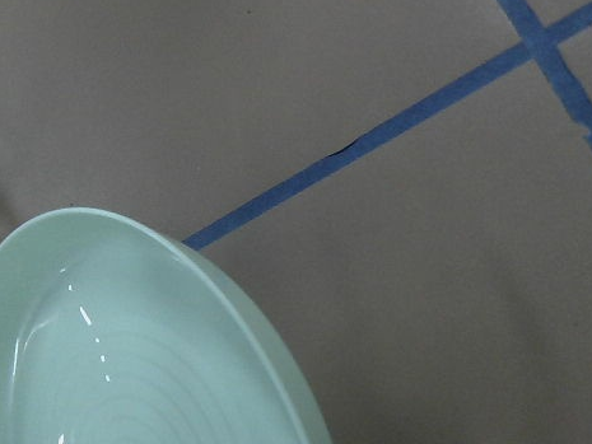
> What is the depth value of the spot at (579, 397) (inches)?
8.4 inches
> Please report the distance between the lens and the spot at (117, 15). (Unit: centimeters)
38.2 centimeters
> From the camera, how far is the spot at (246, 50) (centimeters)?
32.6 centimeters
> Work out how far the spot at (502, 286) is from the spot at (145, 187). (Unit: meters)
0.202 meters
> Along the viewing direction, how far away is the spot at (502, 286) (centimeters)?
23.6 centimeters
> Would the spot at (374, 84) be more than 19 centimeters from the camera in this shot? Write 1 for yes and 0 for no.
1
